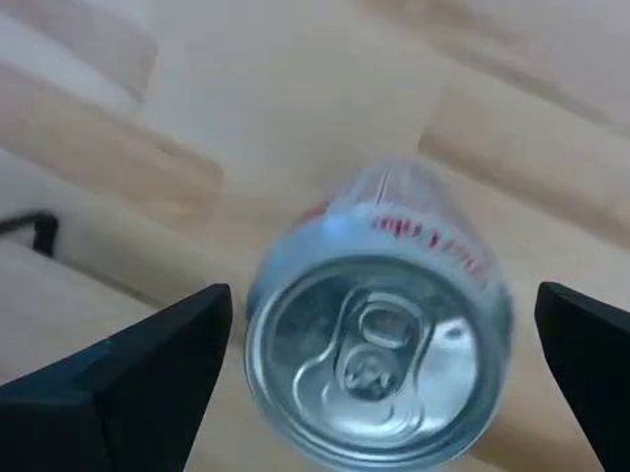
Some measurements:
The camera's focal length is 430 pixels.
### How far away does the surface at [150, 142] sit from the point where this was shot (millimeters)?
About 222 mm.

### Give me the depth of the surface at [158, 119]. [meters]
About 0.218 m.

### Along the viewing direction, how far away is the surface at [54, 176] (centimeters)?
About 23.9 cm.

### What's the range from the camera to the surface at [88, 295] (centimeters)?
About 20.0 cm.

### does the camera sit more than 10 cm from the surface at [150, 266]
Yes.

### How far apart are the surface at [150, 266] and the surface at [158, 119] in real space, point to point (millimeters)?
About 79 mm.

